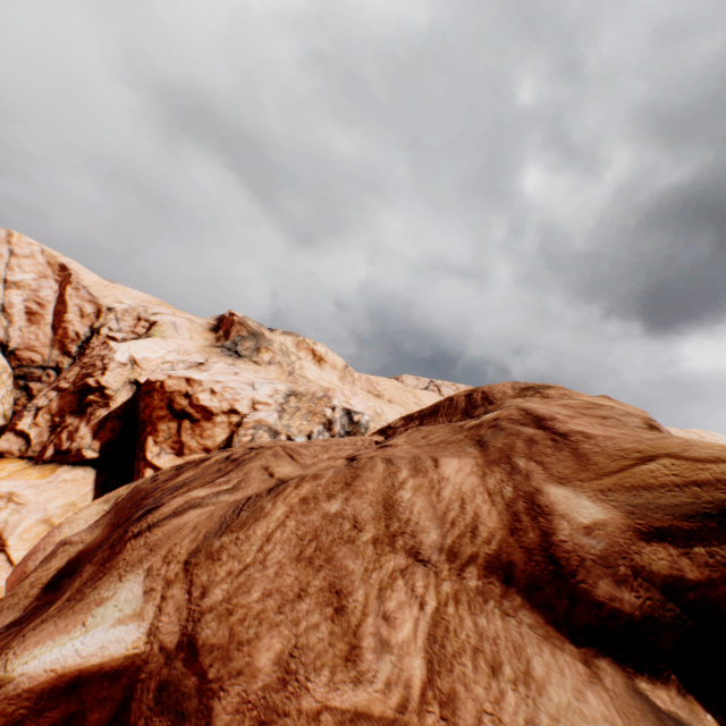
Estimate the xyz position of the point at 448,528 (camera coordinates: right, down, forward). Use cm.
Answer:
(122, 234, 516)

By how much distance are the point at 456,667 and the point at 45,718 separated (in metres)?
4.49

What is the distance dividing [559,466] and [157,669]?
6.30 m

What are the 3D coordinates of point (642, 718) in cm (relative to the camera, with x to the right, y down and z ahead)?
(281, 357, 364)

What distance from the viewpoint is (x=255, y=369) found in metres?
34.2

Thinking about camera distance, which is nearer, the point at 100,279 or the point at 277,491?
the point at 277,491

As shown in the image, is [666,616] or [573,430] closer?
[666,616]

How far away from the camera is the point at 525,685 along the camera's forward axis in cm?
373

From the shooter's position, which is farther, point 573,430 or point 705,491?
point 573,430

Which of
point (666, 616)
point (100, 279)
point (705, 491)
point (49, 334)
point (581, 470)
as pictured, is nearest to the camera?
point (666, 616)

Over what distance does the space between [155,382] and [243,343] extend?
13965mm

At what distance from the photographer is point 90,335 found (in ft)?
107

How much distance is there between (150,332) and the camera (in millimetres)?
33312

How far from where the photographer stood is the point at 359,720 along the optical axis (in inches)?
134

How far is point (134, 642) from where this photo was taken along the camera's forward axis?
409 centimetres

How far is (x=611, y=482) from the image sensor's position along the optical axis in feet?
18.0

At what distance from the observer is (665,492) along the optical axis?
17.0 feet

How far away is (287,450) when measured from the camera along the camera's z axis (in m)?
8.91

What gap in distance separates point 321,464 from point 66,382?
27.4 metres

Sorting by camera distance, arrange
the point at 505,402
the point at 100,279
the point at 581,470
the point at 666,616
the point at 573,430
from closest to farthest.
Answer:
the point at 666,616 < the point at 581,470 < the point at 573,430 < the point at 505,402 < the point at 100,279

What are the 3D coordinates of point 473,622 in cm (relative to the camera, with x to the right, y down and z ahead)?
(132, 309, 433)

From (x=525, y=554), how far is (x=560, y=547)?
46cm

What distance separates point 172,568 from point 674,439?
7870 mm
